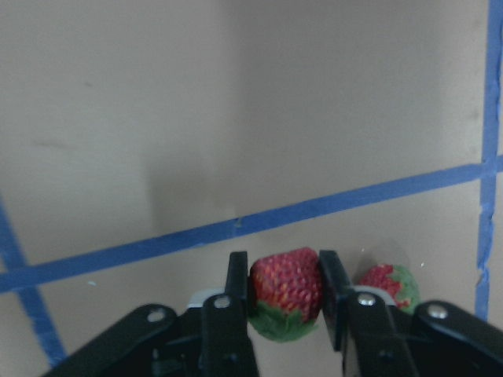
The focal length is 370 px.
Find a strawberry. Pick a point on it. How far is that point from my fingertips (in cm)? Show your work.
Where the fingertips would meet: pixel (284, 276), depth: about 15.9 cm
Strawberry: pixel (285, 280), depth: about 13.8 cm
Forward = object depth - fingertip depth = 13.8 - 15.9 = -2.1 cm
Right of the fingertips: about -0.1 cm
Down from the fingertips: about -0.3 cm
Straight-line distance = sqrt(forward^2 + right^2 + down^2) = sqrt((-2.1)^2 + (-0.1)^2 + (-0.3)^2) = 2.1 cm
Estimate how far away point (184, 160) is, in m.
0.199
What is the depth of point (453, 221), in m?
0.236
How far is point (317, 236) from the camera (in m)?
0.224
